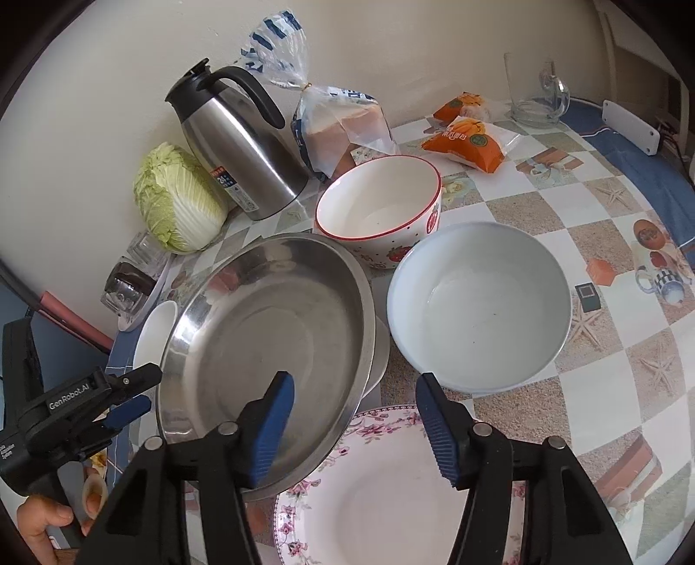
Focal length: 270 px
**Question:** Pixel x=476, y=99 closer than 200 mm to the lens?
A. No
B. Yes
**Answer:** A. No

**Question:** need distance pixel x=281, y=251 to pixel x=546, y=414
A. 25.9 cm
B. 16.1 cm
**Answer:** A. 25.9 cm

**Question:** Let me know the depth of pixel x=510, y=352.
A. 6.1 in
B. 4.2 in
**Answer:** A. 6.1 in

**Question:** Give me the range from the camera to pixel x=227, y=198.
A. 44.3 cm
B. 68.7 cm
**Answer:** A. 44.3 cm

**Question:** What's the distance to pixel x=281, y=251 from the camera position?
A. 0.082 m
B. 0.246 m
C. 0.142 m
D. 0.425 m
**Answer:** B. 0.246 m

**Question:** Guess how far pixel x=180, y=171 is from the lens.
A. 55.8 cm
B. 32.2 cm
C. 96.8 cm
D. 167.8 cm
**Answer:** B. 32.2 cm

